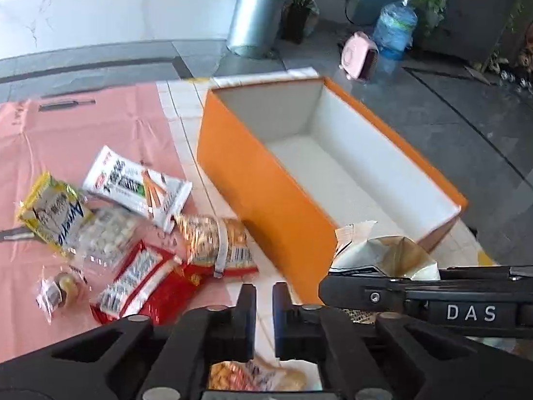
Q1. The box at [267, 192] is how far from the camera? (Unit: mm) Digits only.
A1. 379

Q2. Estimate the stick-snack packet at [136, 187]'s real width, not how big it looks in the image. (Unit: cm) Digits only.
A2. 5.3

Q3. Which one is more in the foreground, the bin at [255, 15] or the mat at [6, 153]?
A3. mat

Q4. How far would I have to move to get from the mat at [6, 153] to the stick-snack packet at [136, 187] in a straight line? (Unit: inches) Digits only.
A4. 8.6

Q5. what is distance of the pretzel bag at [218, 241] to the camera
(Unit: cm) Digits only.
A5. 35.3

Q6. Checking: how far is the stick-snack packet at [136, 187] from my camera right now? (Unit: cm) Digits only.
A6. 40.4

